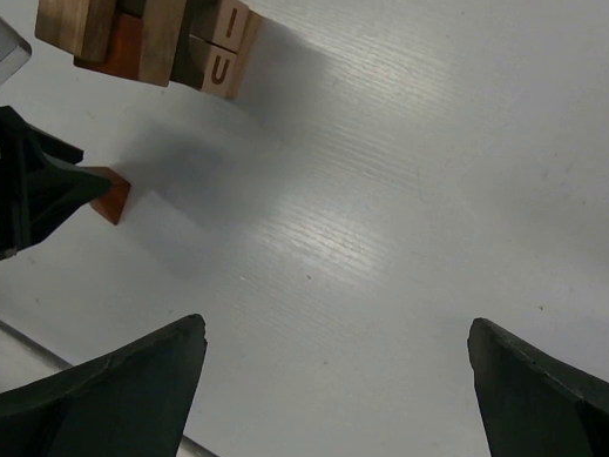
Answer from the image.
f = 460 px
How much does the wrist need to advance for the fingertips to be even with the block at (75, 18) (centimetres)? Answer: The block at (75, 18): 14.2 cm.
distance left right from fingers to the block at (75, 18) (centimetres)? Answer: 12.4 cm left, more or less.
